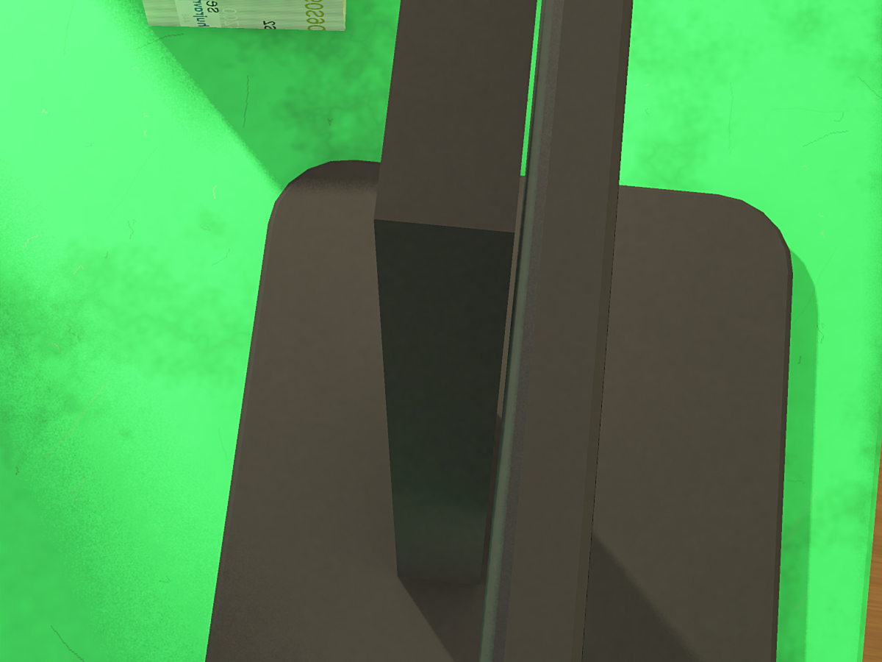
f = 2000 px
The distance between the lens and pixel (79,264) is 65 cm.
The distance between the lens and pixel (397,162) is 36 cm.
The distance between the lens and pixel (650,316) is 64 cm.
